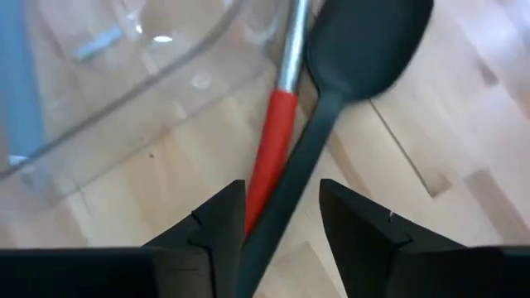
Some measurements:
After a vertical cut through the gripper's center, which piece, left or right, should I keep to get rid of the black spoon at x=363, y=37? left
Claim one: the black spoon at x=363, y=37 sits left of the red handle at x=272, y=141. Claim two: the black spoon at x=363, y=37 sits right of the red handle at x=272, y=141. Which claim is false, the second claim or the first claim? the first claim
